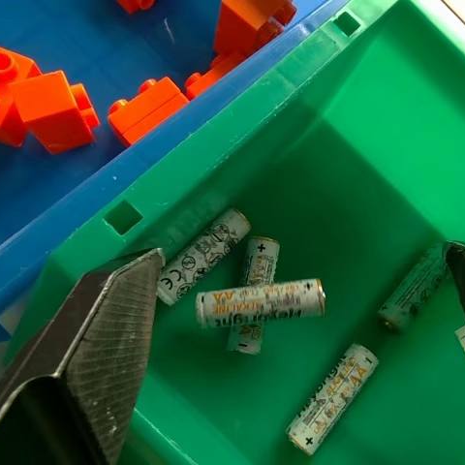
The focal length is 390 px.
**What's the physical length of the battery at pixel x=357, y=363?**
4.9 centimeters

**To pick up the battery at pixel x=357, y=363, how wide is it across?**
1.3 centimeters

**From this vantage point, how far off is the battery at pixel x=357, y=363?**
16.4 centimeters

